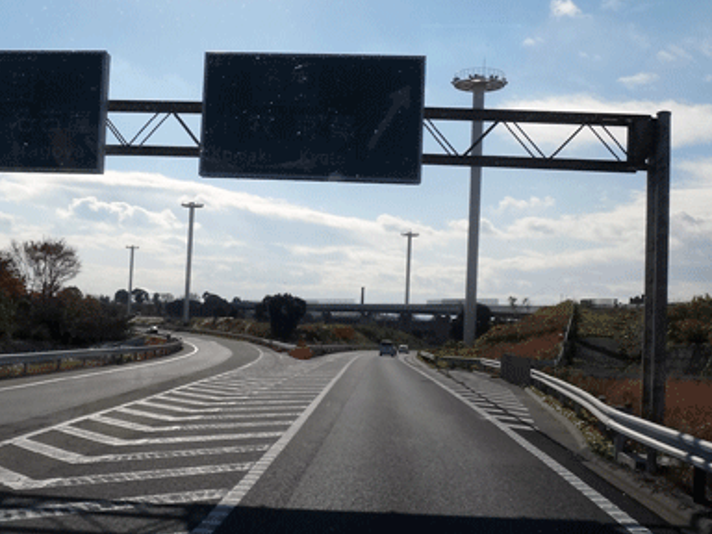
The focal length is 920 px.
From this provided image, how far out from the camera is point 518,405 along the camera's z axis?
2245 cm

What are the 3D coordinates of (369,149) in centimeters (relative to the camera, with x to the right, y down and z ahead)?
(26, -230, 1798)

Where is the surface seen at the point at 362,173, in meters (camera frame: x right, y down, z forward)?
(0.12, -1.83, 17.97)

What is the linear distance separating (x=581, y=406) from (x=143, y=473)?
10.6m

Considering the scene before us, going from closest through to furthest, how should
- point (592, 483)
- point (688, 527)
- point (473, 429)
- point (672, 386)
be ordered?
1. point (688, 527)
2. point (592, 483)
3. point (473, 429)
4. point (672, 386)

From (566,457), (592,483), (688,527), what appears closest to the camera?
(688,527)

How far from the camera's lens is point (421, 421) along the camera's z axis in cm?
1716

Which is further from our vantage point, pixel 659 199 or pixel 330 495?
pixel 659 199

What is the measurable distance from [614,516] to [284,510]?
310 centimetres

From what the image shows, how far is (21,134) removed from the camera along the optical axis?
1782 cm

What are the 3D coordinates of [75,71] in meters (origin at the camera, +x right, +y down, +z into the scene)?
(-5.59, -3.90, 17.87)

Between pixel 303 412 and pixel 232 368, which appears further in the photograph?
pixel 232 368

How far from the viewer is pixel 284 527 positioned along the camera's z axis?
7535 mm

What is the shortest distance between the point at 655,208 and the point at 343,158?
5797 millimetres

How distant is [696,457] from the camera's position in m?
9.05

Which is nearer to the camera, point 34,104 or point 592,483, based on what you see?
point 592,483

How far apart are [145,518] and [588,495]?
15.7 ft

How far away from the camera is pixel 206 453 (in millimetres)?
11598

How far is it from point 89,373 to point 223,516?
2280 cm

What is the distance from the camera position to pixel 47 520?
7.38 m

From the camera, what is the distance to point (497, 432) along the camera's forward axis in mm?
15747

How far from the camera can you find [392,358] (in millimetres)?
69163

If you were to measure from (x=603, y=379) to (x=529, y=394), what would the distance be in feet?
9.72
